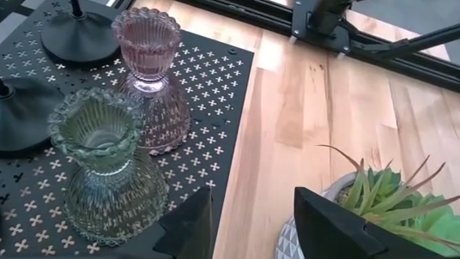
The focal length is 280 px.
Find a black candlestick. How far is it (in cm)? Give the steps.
Position in the image: (77, 36)
Opposite edges: (50, 19), (111, 59)
Span in the image = √((111 − 50)² + (59 − 19)²) = 73 px
True span ≈ 6.7 cm
Distance = focal length × true span ÷ span in the image = 280 × 6.7 ÷ 73 = 25.7 cm
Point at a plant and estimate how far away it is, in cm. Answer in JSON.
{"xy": [413, 214], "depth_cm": 20.7}
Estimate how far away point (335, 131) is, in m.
0.47
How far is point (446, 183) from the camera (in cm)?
46.7
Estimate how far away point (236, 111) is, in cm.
26.0
